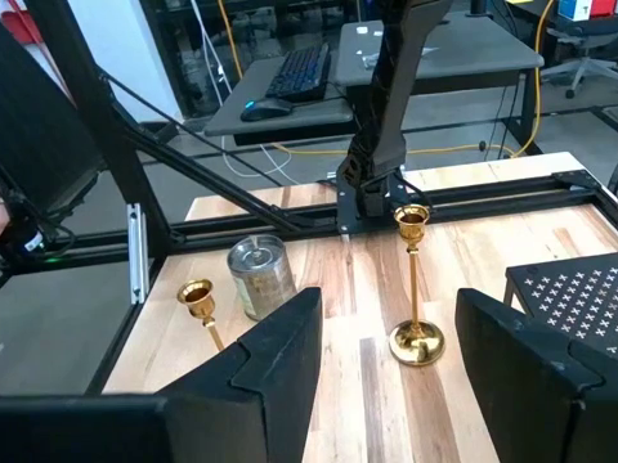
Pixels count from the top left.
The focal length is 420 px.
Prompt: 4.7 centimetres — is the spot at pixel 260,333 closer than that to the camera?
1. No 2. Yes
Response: 1

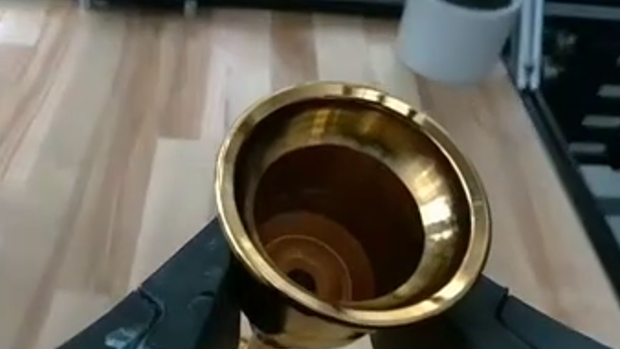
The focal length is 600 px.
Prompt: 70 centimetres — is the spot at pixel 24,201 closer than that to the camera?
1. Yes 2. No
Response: 1

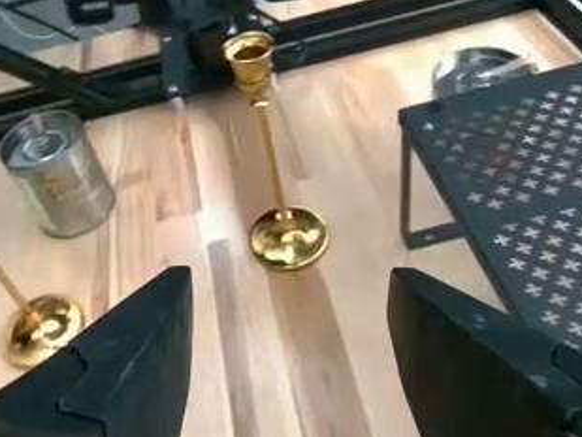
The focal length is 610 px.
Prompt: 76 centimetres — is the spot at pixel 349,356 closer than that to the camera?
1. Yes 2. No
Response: 1

